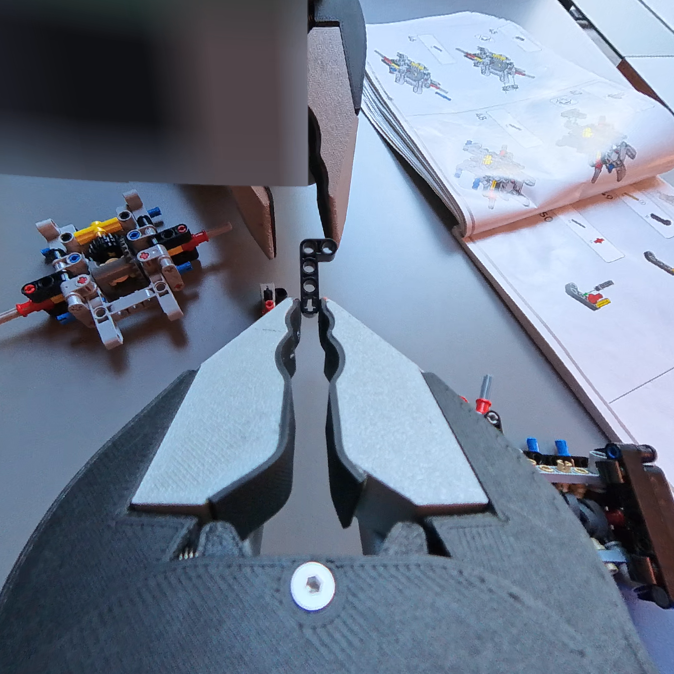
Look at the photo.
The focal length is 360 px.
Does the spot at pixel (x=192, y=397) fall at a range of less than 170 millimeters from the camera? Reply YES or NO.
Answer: YES
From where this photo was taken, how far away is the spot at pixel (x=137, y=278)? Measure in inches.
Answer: 7.9 inches
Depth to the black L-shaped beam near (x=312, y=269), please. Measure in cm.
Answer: 15.1 centimeters
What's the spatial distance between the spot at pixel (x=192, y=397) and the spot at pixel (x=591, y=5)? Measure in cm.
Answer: 62.6 centimeters
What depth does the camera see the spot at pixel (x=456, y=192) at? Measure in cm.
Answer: 25.2 centimeters
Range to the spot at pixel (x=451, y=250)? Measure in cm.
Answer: 25.1 centimeters
